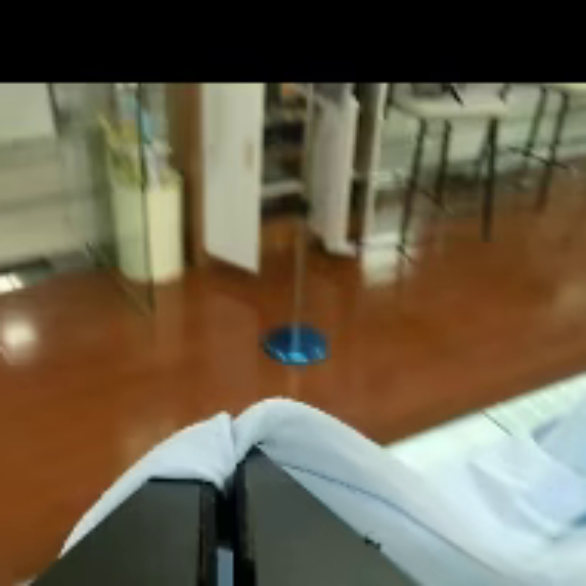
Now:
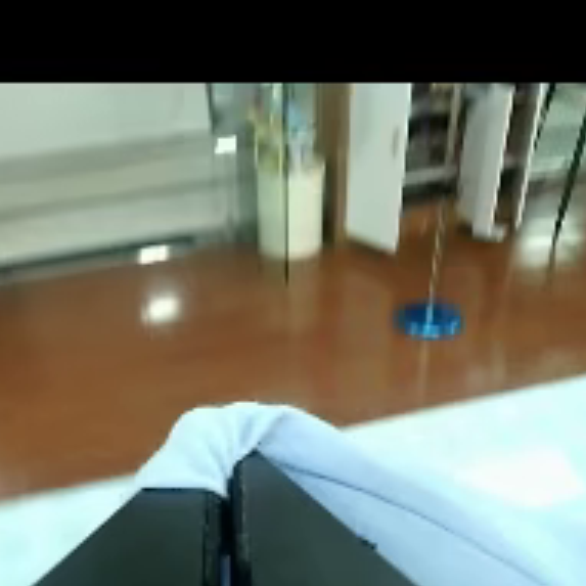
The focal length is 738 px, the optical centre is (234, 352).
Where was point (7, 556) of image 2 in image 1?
out of view
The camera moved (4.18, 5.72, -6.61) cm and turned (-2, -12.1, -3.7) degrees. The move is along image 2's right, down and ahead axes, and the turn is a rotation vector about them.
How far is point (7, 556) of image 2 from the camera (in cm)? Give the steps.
Same point in image 1: out of view, so can't triangulate
Depth by eye ~ 92.1 cm
